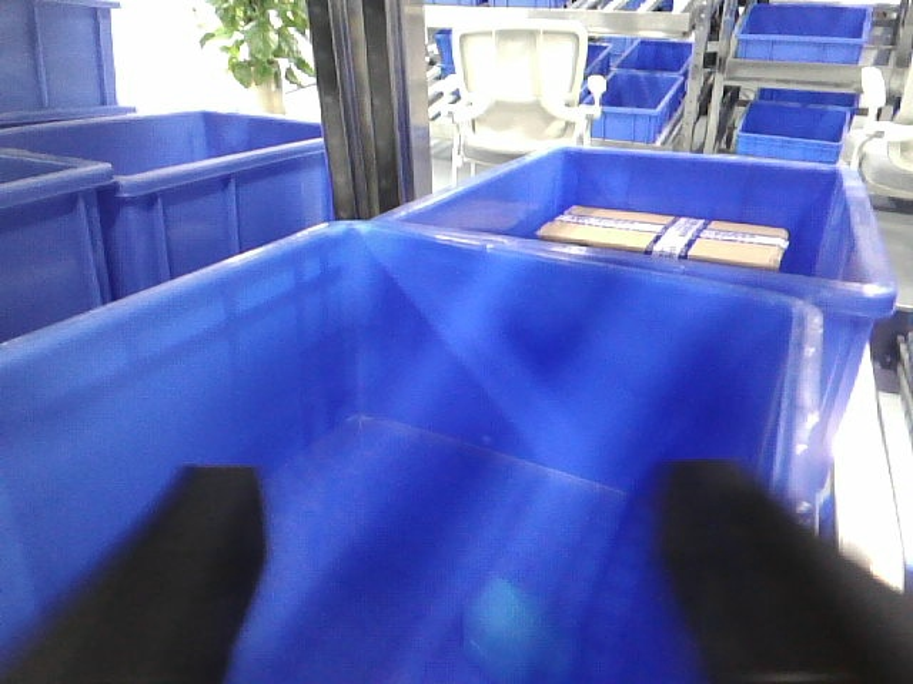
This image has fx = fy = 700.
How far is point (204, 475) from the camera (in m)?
0.112
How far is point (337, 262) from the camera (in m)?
0.503
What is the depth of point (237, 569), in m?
0.101
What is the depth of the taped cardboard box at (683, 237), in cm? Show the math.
Actual size ≈ 26.2 cm
Endpoints: (549, 222), (785, 249)
Size in the image = √((785 − 549)² + (249 − 222)²) = 238 px
Distance = focal length × actual size ÷ size in the image = 700 × 26.2 ÷ 238 = 77.1 cm
